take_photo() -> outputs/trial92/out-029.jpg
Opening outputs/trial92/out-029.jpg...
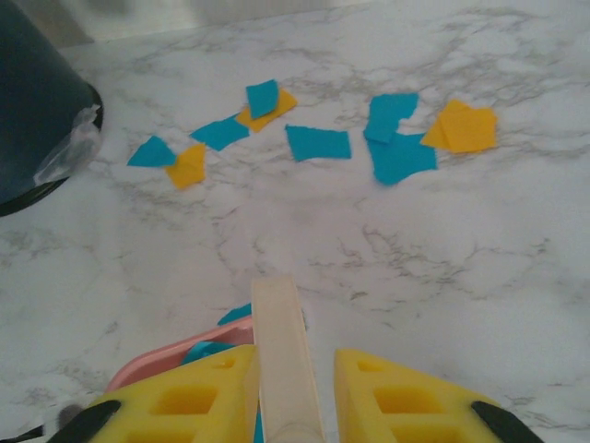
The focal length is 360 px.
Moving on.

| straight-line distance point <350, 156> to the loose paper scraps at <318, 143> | 1.5in |
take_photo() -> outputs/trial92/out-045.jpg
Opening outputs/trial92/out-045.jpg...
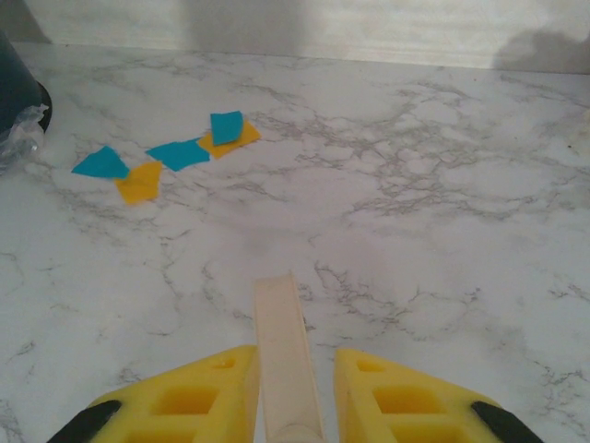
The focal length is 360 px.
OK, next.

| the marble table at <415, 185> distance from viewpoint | 15.3in |
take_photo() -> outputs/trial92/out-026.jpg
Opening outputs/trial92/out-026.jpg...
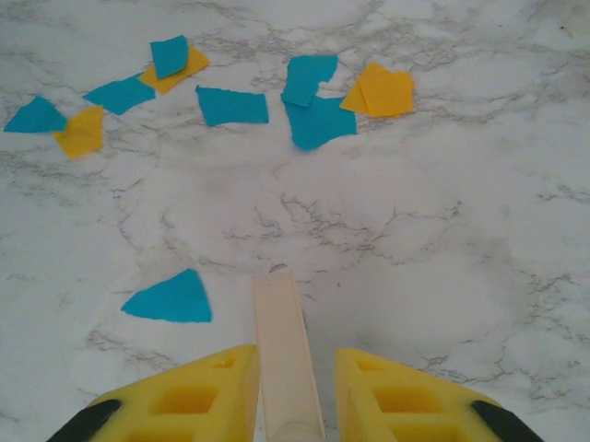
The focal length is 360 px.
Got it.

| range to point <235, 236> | 11.6in |
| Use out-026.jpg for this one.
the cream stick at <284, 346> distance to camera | 4.2in |
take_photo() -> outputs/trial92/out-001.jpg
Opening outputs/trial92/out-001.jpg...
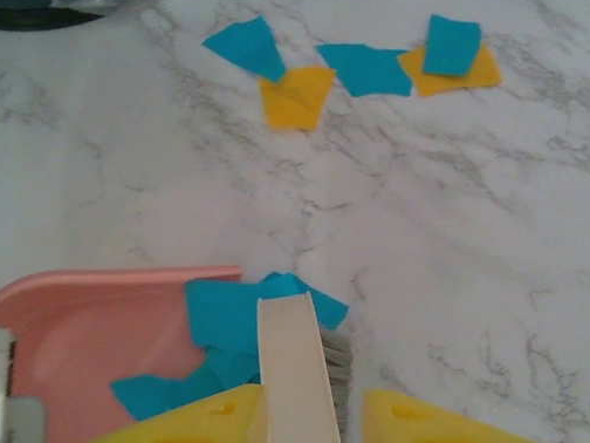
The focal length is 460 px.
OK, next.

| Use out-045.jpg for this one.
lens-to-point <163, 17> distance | 19.1in |
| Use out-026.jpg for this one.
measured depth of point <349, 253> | 11.2in |
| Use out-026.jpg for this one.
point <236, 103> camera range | 13.8in |
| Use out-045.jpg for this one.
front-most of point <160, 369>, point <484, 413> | point <484, 413> |
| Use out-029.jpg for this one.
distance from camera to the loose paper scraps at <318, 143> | 15.0in |
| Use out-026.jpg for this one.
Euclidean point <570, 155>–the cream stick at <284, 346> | 13.0in |
